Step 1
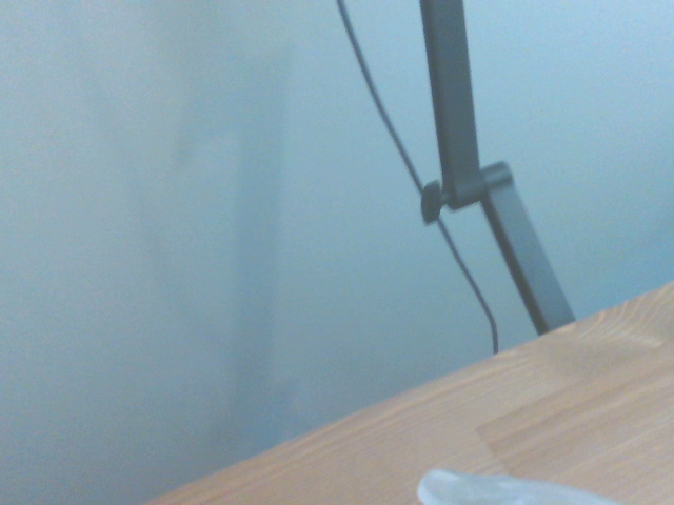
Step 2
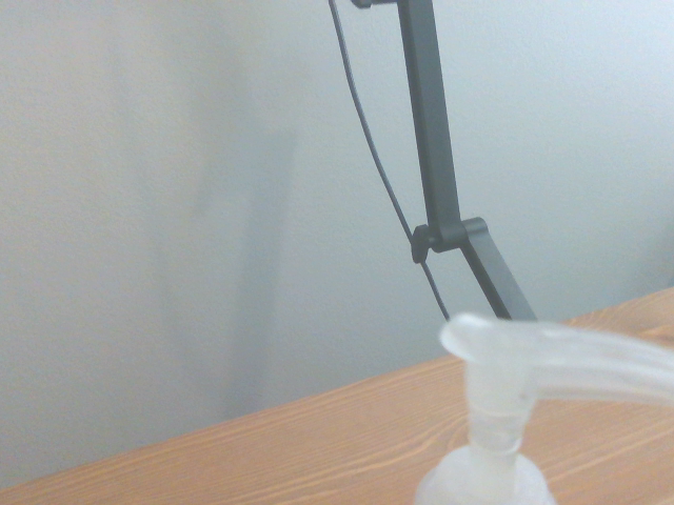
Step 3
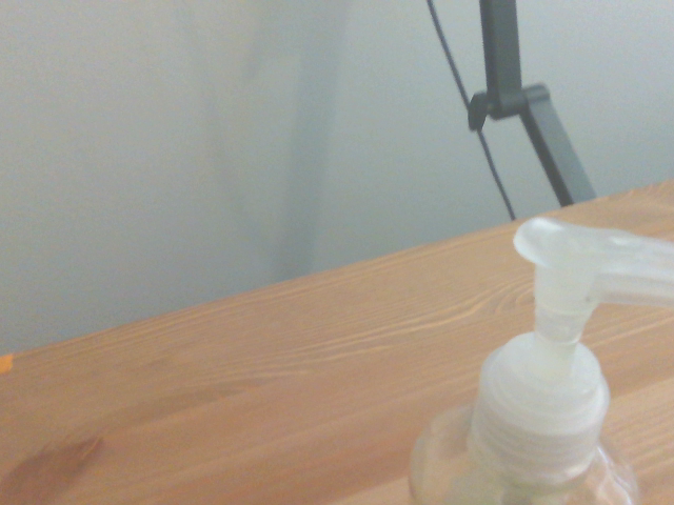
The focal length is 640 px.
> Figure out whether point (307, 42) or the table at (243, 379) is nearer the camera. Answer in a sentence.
Comparing the table at (243, 379) with point (307, 42), the nearer to the camera is the table at (243, 379).
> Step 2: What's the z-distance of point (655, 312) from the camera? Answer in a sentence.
Measured from the camera, point (655, 312) is 50.6 centimeters away.
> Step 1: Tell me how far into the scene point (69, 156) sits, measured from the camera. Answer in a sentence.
The z-distance from the camera to point (69, 156) is 52.2 centimeters.
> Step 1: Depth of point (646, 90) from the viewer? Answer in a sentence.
The distance from the camera to point (646, 90) is 71.6 centimeters.
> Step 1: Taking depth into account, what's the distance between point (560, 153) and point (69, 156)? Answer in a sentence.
The 3D distance between point (560, 153) and point (69, 156) comes to 50.7 centimeters.
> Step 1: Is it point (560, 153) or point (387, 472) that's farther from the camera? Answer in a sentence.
Out of point (560, 153) and point (387, 472), the one further from the camera is point (560, 153).
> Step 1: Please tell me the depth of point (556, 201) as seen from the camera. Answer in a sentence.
The z-distance from the camera to point (556, 201) is 75.4 centimeters.
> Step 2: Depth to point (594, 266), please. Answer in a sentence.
In camera coordinates, point (594, 266) has a depth of 89.1 centimeters.
